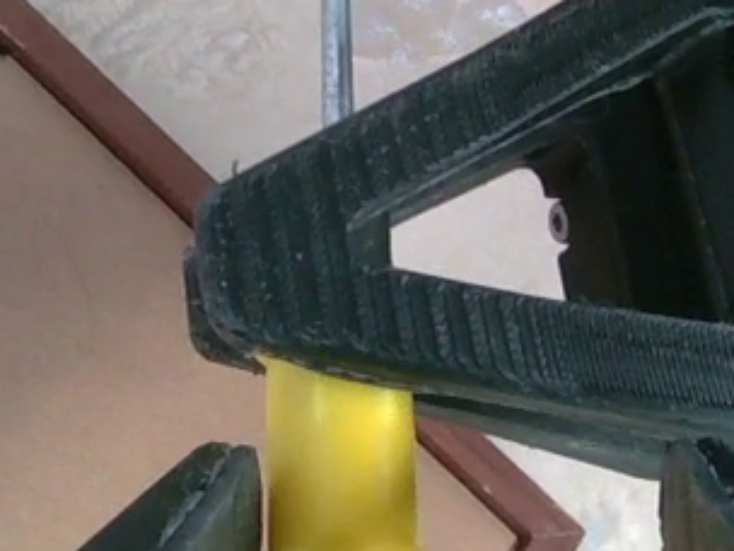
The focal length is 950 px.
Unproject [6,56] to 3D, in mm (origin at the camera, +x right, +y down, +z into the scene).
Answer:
(-123, -75, 327)

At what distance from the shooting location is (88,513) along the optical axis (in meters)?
0.278

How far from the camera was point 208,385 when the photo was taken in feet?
1.002

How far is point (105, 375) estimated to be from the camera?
295 mm

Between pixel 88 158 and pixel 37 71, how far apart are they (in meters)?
0.035

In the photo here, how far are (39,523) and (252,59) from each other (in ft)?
0.618

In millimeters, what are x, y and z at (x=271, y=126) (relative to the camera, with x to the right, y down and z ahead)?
(-36, -58, 365)

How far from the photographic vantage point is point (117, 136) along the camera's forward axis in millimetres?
322

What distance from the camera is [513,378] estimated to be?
94 mm

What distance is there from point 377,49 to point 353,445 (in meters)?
0.327

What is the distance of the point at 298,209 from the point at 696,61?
0.052m

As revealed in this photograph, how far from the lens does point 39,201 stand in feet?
1.018

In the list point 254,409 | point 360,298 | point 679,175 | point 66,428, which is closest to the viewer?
point 360,298

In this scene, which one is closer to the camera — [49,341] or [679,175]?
[679,175]

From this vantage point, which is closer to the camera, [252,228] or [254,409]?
[252,228]

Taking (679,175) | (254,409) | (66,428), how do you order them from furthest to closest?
(254,409)
(66,428)
(679,175)

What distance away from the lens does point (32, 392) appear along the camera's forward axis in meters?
0.286

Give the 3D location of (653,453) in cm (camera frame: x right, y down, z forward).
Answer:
(3.7, 2.3, 12.1)

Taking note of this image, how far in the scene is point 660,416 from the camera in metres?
0.094

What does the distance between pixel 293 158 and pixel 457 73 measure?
20 millimetres

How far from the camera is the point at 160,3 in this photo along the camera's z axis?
0.370 meters

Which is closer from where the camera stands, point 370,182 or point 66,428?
point 370,182
